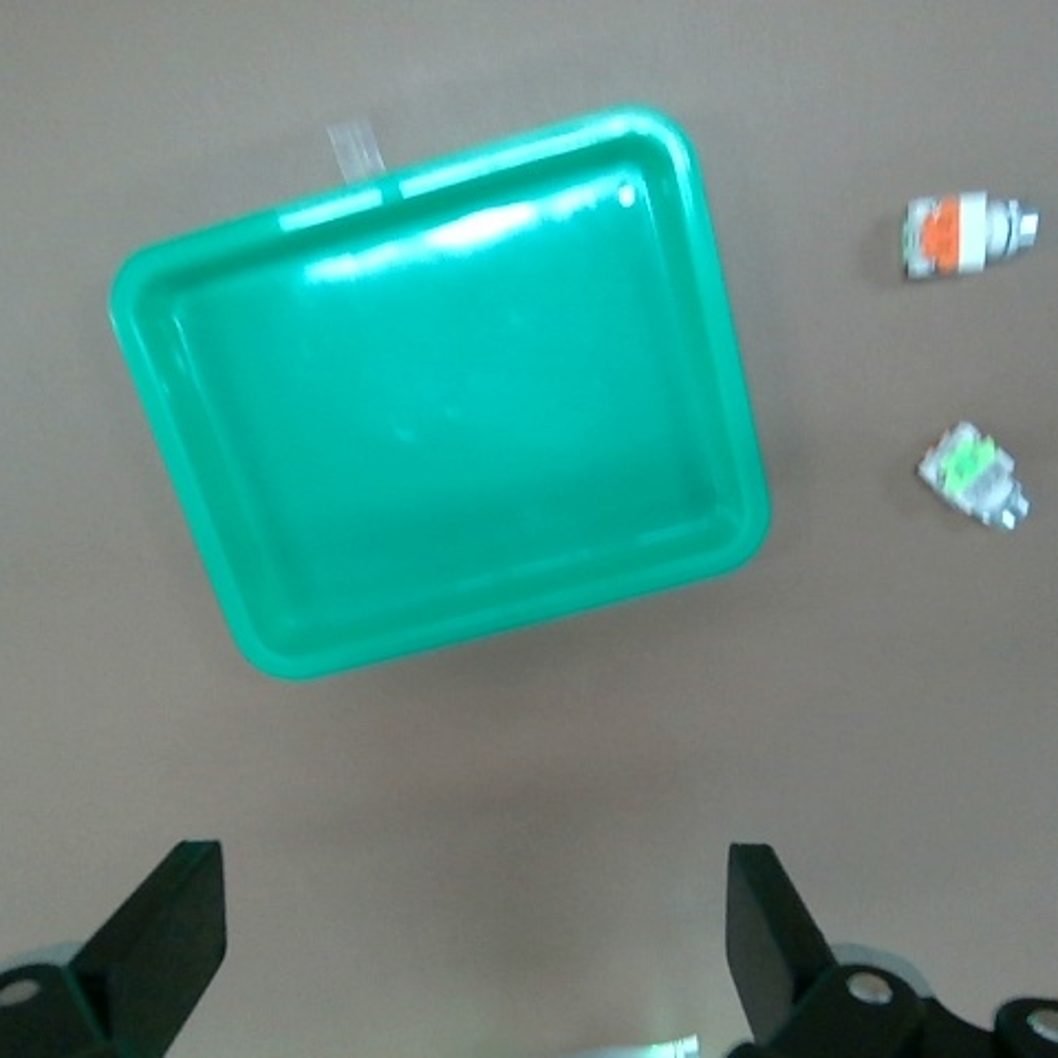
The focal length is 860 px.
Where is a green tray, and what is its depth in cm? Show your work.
Pixel: (441, 386)
Edges: (176, 483), (730, 322)
Size in the image = sqrt((730 - 176)^2 + (483 - 322)^2) = 577 px
Real size ≈ 32.7 cm
Distance from the camera = focal length * real size / size in the image = 860 * 32.7 / 577 = 48.7 cm
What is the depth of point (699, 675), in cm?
55.5
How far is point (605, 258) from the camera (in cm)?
48.6
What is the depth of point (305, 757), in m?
0.572
